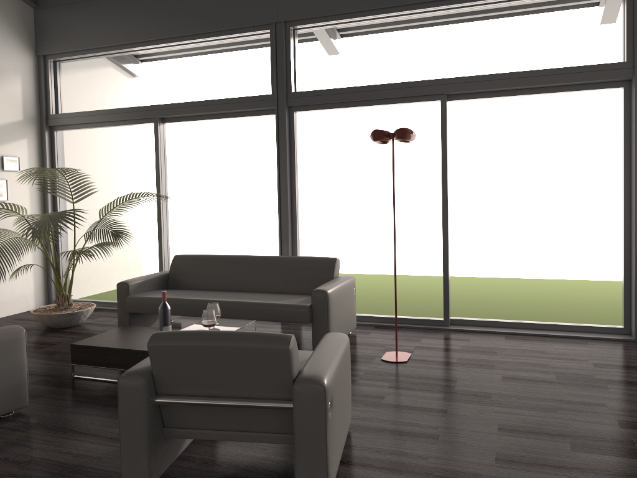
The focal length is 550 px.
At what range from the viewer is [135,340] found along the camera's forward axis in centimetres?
412

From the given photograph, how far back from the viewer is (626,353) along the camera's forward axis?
14.2 feet

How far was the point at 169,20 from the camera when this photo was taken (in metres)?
6.04

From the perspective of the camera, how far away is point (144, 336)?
4.23m

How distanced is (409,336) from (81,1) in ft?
17.3

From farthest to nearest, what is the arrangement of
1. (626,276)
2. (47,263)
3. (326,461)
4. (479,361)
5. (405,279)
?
(405,279), (47,263), (626,276), (479,361), (326,461)

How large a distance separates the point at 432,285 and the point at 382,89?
338cm

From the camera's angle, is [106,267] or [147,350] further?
[106,267]

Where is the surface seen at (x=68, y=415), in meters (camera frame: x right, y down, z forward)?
(-1.52, 1.20, 3.35)

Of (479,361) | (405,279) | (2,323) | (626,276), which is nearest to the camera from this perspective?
(479,361)

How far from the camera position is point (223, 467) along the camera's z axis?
2662 millimetres

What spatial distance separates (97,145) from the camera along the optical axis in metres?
7.69

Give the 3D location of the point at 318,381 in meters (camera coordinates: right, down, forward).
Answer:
(0.00, 0.68, 2.29)

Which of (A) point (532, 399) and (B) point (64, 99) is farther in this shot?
(B) point (64, 99)

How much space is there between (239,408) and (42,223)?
3488 mm

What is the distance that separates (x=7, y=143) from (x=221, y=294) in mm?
3352

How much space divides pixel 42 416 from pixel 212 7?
14.1 feet

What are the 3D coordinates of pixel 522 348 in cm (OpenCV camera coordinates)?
(168, 108, 453)

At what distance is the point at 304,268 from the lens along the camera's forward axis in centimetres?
518

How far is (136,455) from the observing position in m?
2.42

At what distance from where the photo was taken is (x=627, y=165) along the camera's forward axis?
4.76 m

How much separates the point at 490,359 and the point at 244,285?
2360 mm

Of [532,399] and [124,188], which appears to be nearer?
[532,399]
